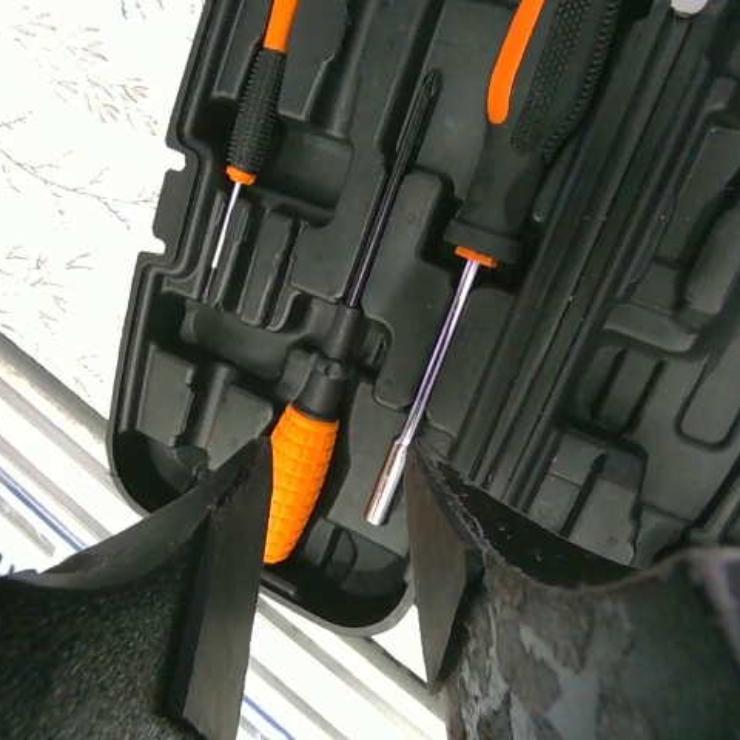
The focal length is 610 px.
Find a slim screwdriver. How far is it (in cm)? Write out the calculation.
Location: (258, 111)
Edge pixels: (230, 144), (266, 154)
Size in pixels = √((266 − 230)² + (154 − 144)²) = 37 px
Physical size ≈ 1.4 cm
Distance from the camera = focal length × physical size / size in pixels = 610 × 1.4 / 37 = 23.1 cm
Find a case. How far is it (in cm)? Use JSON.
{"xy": [634, 381], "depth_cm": 19.8}
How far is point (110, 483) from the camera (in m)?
0.302
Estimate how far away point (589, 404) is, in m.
0.204
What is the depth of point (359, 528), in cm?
23.5
